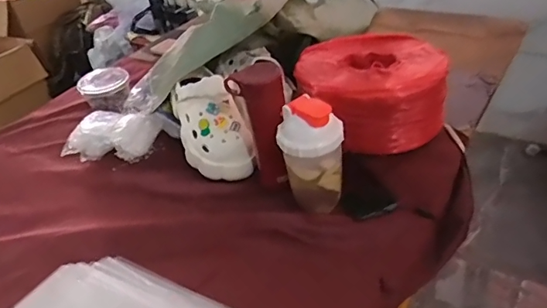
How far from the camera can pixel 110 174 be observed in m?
0.948

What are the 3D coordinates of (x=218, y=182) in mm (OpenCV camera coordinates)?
(-100, 52, 860)

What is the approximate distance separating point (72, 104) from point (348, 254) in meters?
0.892

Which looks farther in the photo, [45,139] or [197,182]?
[45,139]

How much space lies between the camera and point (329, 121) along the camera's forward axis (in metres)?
0.678

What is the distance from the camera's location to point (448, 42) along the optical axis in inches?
51.54

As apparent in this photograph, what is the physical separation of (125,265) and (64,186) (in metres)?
0.325

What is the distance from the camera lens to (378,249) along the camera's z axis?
0.716 meters

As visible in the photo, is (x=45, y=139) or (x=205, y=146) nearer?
(x=205, y=146)

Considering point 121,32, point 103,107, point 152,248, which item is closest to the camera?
point 152,248

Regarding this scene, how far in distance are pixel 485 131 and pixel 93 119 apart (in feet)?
6.324

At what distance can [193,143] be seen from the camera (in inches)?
34.75

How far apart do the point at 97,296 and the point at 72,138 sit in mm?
436

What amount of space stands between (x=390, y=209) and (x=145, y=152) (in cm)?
51.3

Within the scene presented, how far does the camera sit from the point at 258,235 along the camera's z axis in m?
0.734

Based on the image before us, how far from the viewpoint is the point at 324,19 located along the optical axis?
4.747 ft

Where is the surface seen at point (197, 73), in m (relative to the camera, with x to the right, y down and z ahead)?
(-0.156, -0.165, 0.982)

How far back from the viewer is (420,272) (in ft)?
2.382

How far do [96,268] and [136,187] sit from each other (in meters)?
0.227

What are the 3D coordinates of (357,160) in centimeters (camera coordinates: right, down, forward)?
(16.0, 1.3, 87.6)

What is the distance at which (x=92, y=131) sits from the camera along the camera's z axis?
99.8cm

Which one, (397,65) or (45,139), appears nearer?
(397,65)

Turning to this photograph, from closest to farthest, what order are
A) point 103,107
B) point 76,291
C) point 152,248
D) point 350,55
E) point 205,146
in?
1. point 76,291
2. point 152,248
3. point 205,146
4. point 350,55
5. point 103,107
